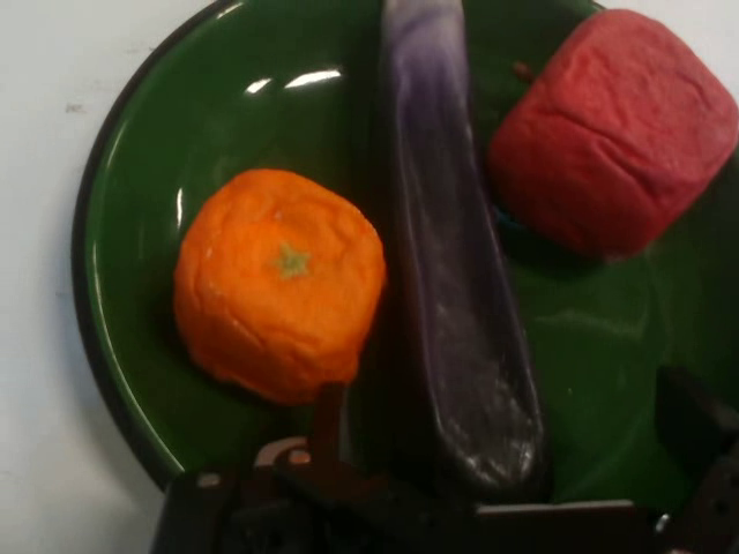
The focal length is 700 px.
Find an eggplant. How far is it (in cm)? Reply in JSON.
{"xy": [476, 380], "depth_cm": 18.9}
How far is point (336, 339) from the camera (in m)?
0.18
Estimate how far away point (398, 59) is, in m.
0.23
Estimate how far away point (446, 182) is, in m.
0.21
